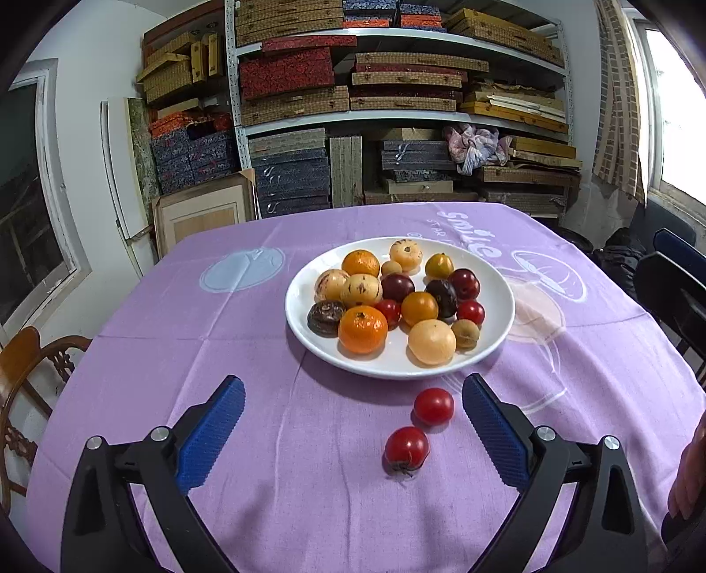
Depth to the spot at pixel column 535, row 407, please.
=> 18.9 cm.
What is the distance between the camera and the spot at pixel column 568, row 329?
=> 26.2 cm.
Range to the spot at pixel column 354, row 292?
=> 27.3 cm.
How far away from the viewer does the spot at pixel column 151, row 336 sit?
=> 30.7 cm.
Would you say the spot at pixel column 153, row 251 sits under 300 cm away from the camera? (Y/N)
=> Y.
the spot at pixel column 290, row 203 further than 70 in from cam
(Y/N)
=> N.
